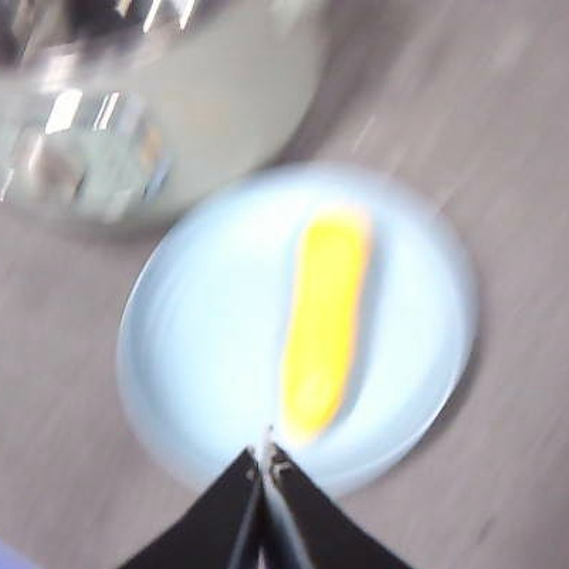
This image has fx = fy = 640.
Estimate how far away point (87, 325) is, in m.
0.418
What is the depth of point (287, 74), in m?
0.391
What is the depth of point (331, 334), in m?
0.345
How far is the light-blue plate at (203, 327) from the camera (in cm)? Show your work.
Actual size ≈ 20.3 cm
Opposite edges: (124, 317), (472, 338)
Size in pixels = √((472 - 124)² + (338 - 317)²) = 349 px
Distance = focal length · actual size / size in pixels = 640 · 20.3 / 349 = 37.2 cm
